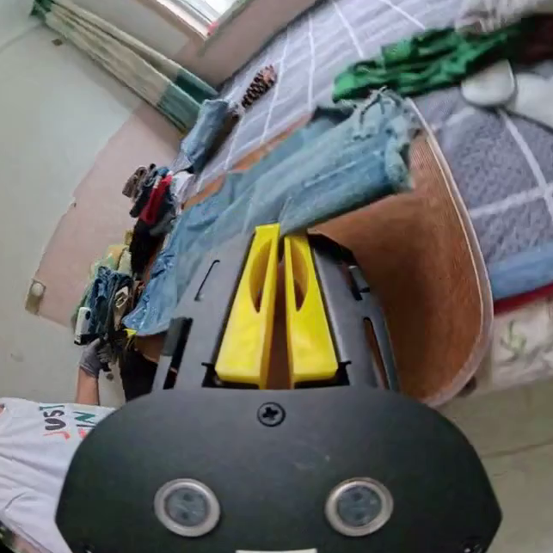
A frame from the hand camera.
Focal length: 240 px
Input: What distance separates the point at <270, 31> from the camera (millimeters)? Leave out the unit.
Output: 1446
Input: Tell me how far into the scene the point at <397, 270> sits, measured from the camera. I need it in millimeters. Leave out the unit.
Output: 325
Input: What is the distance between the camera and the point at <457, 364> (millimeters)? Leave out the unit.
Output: 227
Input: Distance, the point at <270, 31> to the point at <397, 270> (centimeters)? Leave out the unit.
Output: 247.4
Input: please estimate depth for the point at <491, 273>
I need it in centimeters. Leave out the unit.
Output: 22.3
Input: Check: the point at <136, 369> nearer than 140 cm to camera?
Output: Yep
